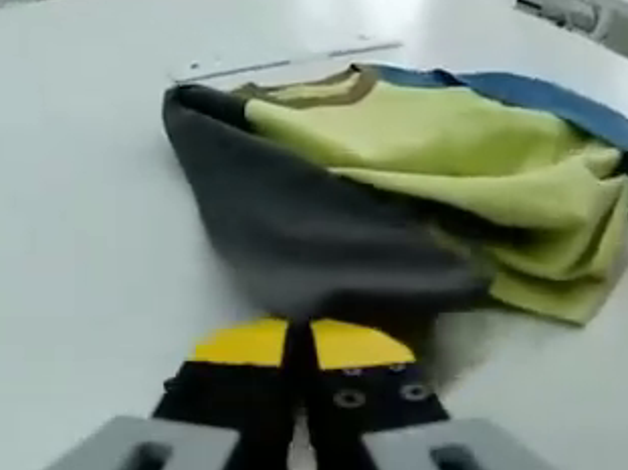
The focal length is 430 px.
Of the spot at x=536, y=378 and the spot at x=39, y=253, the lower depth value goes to the spot at x=536, y=378.
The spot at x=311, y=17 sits 582mm from the camera.
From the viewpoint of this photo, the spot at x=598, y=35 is 1811mm away.
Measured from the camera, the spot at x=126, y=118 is 337mm away.
